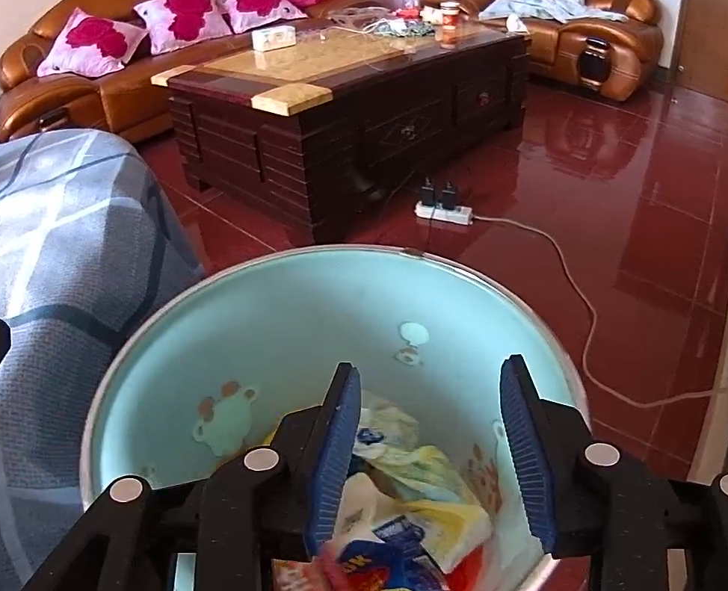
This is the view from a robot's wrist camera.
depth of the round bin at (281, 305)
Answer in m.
approximately 0.275 metres

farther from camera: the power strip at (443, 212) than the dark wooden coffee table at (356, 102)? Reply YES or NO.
YES

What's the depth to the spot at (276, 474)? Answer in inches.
approximately 3.0 inches

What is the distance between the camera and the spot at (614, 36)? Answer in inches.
approximately 75.0 inches

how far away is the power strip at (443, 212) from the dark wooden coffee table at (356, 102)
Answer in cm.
approximately 42.6 centimetres

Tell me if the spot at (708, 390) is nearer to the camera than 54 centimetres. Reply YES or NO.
NO

